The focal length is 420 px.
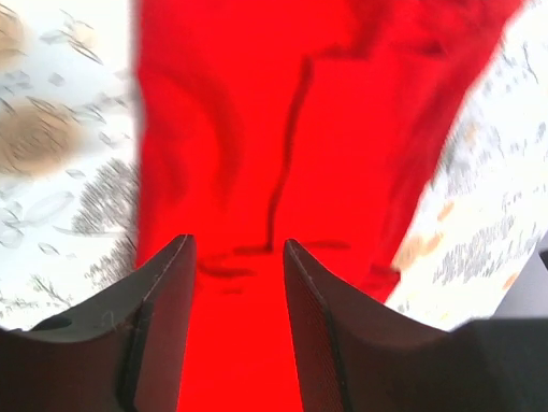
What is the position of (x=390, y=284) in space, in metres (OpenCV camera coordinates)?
(0.094, 0.064, 0.353)

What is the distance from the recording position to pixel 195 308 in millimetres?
226

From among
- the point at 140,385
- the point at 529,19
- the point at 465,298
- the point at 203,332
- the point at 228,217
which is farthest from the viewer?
the point at 465,298

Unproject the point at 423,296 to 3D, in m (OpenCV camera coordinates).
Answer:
(0.165, 0.100, 0.482)

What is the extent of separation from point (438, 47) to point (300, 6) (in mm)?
102

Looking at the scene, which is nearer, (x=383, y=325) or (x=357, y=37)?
(x=383, y=325)

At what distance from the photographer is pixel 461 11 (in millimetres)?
240

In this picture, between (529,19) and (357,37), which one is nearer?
(357,37)

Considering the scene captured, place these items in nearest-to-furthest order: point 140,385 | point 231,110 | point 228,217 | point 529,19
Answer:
point 140,385 → point 231,110 → point 228,217 → point 529,19

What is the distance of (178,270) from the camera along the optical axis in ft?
0.361

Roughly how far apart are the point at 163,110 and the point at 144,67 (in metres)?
0.019

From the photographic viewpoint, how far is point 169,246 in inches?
5.01

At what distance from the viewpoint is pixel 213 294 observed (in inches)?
8.98

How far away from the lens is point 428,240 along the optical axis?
410mm

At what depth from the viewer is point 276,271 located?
0.249 meters

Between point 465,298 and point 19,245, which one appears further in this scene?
point 465,298

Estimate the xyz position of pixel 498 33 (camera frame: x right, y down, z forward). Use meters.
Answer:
(0.140, -0.108, 0.270)

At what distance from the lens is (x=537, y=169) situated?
0.488 m

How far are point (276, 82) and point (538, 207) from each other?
50.6 cm

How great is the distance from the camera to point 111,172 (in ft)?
0.573

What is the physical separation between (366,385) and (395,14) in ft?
0.618

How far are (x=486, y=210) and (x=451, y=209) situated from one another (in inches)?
3.13

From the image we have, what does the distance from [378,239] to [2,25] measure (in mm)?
255
